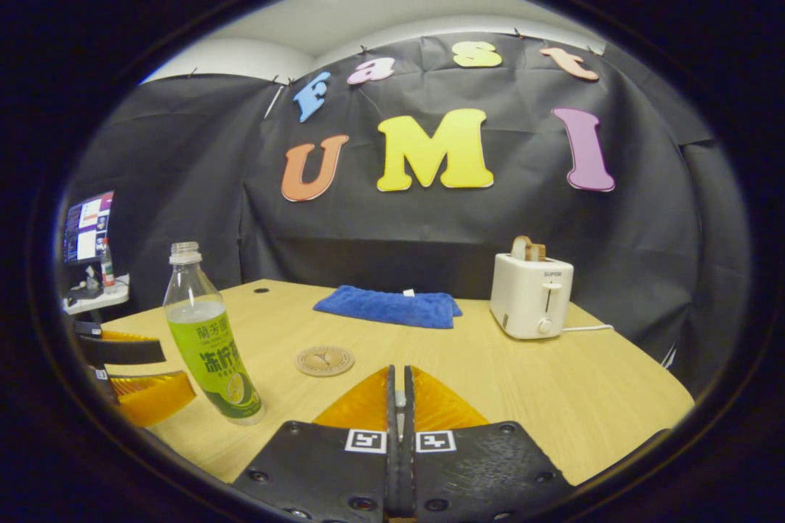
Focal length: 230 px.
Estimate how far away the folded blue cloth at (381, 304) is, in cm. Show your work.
Real size ≈ 35.6 cm
Edges: (322, 299), (462, 313)
Size in the image = sqrt((462 - 322)^2 + (313 - 299)^2) = 141 px
Depth = focal length * real size / size in the image = 230 * 35.6 / 141 = 58.1 cm
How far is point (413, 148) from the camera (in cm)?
61.9
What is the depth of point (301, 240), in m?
0.793
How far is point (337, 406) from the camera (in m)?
0.090
